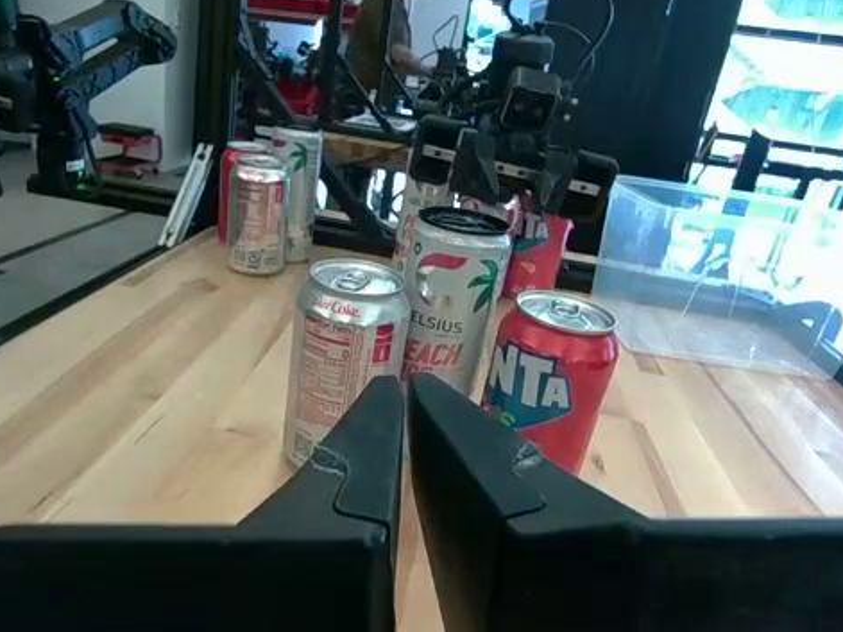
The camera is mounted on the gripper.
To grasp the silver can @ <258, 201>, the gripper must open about 0.06 m.
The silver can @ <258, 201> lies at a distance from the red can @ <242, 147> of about 0.08 m.
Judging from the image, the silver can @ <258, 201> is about 0.13 m long.
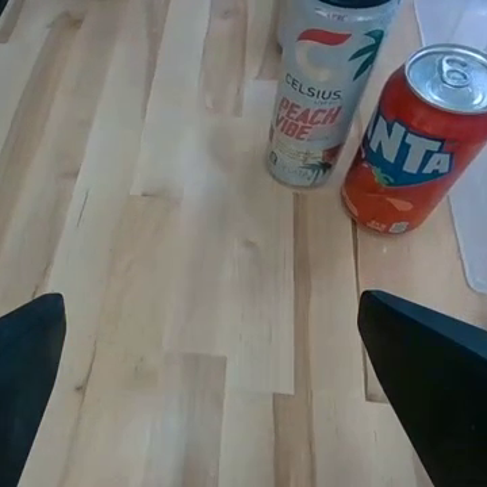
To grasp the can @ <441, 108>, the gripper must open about 0.06 m.
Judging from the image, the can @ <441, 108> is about 0.13 m long.
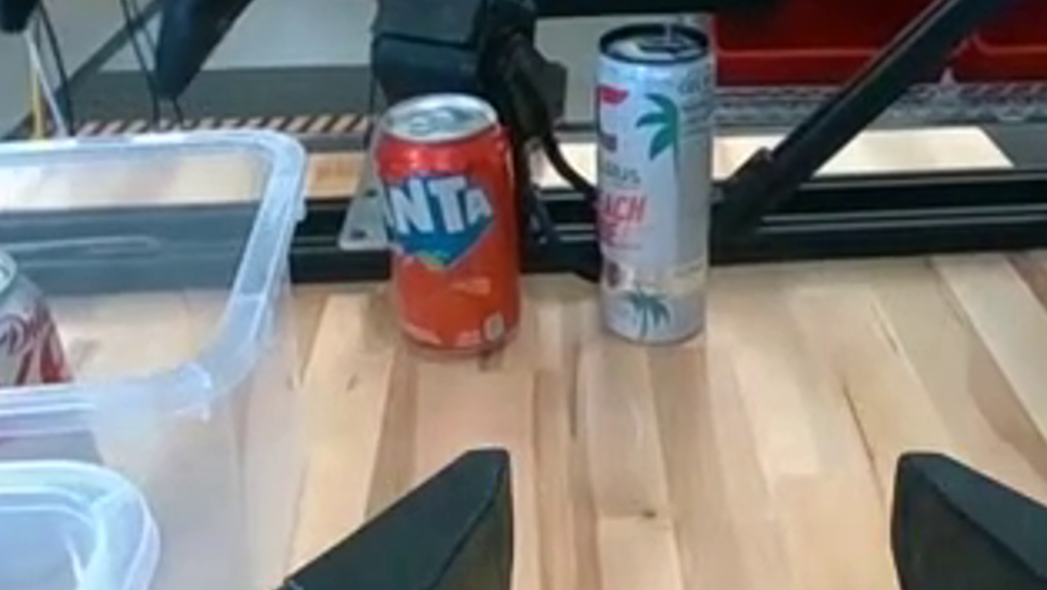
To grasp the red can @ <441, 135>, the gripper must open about 0.06 m.
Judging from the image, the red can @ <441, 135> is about 0.13 m long.
